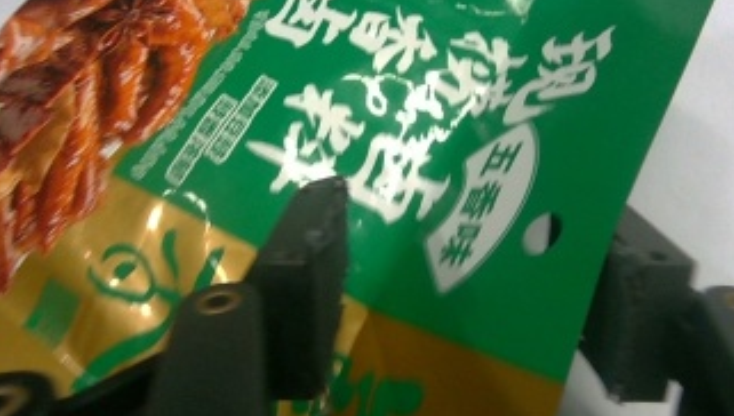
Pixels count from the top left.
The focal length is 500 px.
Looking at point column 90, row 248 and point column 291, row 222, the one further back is point column 90, row 248.
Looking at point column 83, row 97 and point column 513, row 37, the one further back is point column 83, row 97.
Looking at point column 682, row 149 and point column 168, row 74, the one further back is point column 168, row 74.
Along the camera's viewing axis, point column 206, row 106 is 13.9 centimeters out.
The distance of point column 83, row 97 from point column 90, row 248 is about 5.0 centimeters.
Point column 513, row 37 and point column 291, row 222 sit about 8.5 centimeters from each other.
